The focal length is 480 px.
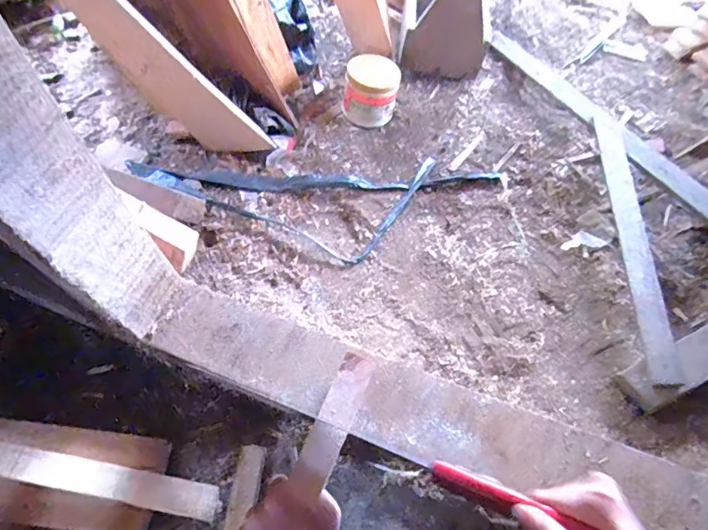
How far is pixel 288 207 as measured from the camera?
0.794 m

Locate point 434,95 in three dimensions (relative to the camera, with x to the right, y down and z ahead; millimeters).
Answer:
(169, -354, 994)

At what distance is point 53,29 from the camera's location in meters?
1.031

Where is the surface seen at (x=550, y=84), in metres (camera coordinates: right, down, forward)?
(0.402, -0.368, 0.971)

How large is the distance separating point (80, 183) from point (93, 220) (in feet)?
0.126

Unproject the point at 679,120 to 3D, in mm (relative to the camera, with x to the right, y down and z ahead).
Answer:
(655, -290, 957)

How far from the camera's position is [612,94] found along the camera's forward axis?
1008 mm

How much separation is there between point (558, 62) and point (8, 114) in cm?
108.5

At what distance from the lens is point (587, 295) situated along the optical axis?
0.749 m

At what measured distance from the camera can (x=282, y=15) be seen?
35.12 inches

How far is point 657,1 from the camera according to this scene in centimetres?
121.0

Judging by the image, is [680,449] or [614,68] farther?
[614,68]

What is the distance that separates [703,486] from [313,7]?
44.61 inches

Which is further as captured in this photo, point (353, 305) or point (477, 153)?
point (477, 153)

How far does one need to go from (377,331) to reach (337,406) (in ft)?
0.674

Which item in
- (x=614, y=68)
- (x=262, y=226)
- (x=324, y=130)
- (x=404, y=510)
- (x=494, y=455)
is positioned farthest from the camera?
(x=614, y=68)

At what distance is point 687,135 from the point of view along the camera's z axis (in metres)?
0.919

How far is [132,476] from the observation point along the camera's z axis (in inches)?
19.52

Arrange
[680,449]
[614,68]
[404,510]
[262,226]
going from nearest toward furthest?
1. [404,510]
2. [680,449]
3. [262,226]
4. [614,68]

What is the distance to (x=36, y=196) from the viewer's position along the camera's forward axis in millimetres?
360

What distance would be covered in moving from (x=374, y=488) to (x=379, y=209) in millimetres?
443

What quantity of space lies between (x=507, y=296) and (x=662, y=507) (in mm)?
345
